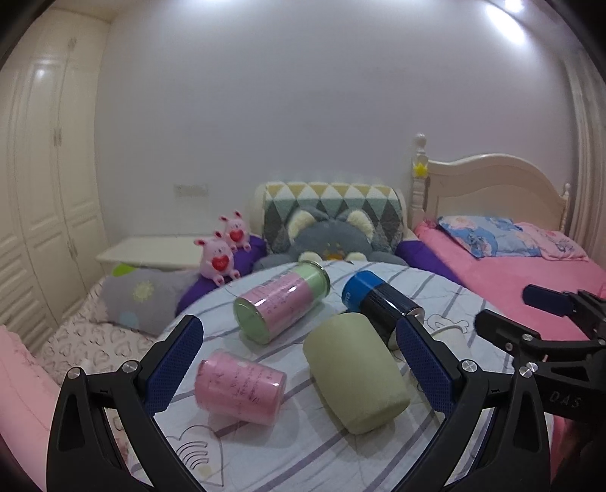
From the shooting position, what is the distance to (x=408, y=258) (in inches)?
34.48

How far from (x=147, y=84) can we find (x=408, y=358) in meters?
1.75

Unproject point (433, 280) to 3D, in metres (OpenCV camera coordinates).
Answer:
(0.266, 0.062, 0.400)

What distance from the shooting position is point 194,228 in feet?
4.46

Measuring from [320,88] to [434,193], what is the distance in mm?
831

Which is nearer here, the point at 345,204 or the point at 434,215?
the point at 345,204

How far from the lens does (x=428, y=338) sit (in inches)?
3.26

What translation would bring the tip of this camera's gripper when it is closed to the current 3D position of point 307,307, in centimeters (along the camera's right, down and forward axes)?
(1.4, 4.5, 17.8)

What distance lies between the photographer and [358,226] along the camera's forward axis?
95.7 centimetres

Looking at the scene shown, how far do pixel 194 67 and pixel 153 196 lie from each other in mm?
866

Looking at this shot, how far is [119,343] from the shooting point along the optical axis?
28.02 inches

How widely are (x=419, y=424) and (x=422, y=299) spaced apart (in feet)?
0.76

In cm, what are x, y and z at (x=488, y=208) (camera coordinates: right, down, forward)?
(121.3, -25.4, 110.1)

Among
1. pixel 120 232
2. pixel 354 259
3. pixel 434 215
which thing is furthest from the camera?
pixel 120 232

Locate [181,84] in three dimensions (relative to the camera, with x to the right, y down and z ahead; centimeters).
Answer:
(-68.5, -97.1, 99.7)

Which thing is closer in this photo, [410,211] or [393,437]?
[393,437]

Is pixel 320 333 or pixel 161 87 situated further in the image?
pixel 161 87

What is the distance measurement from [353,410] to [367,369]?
0.123 feet

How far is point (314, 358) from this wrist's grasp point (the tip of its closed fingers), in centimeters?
9.9

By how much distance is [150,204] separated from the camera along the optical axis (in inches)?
51.96

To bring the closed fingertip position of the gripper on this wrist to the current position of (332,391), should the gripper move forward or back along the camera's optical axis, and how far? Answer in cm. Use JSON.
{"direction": "forward", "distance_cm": 4.4}

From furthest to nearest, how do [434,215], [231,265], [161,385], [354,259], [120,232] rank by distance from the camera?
[120,232] > [434,215] > [354,259] > [231,265] > [161,385]

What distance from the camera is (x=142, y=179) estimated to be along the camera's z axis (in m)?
1.25

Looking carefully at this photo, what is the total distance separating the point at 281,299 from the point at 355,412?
160 mm

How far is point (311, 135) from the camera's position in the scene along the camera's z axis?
3.580 feet

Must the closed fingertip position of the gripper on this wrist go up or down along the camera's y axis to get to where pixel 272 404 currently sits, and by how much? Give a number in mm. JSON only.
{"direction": "down", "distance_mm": 89}

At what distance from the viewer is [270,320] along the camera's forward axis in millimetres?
257
